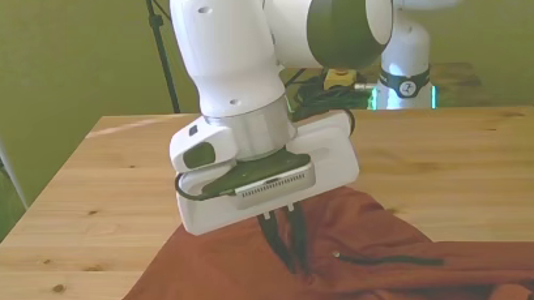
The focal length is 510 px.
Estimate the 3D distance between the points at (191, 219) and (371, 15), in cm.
27.7
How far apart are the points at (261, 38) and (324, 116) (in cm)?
11.8
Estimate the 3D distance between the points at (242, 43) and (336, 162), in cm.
17.1
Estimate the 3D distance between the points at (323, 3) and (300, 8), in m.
0.027
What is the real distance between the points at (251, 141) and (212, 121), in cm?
4.3
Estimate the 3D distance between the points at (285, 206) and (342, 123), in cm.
11.3
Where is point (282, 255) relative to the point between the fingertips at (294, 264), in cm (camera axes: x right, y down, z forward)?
-1.2, -1.6, -2.3
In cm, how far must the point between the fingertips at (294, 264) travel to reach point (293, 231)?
5.4
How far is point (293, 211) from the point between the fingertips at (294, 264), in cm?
7.9
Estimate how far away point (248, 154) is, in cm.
49.8
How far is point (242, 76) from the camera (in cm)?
46.7
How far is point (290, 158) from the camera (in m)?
0.541
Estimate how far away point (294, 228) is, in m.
0.580
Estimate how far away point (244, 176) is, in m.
0.534
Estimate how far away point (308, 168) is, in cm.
54.8
